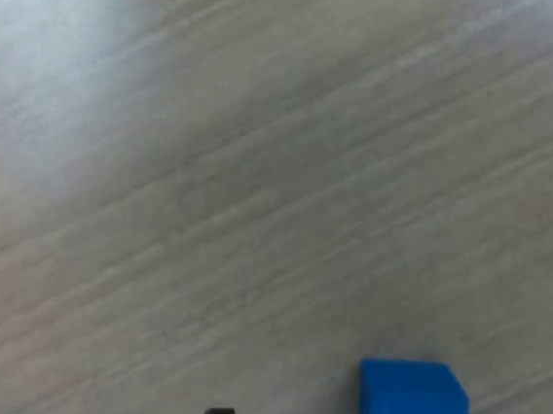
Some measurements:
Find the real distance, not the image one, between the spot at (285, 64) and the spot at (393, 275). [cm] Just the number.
6.9

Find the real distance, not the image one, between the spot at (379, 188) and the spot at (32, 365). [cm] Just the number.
11.5

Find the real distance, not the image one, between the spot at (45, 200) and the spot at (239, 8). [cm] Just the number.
7.8

